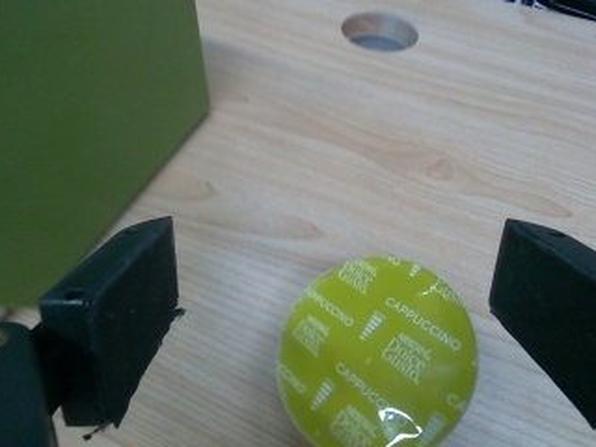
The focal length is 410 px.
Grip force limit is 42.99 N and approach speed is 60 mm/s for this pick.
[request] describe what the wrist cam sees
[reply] A light wood-grain tabletop fills most of the view, with a round hole in it near the top. A green Dolce Gusto cappuccino capsule sits near the bottom between two dark gripper fingers. A large plain green object, possibly a box, stands at the upper left.
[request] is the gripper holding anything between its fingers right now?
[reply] No, nothing is clamped between the fingers.
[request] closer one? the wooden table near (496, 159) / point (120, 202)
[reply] point (120, 202)
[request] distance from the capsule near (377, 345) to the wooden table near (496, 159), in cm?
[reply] 13.3 cm
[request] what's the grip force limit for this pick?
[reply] 42.99 N
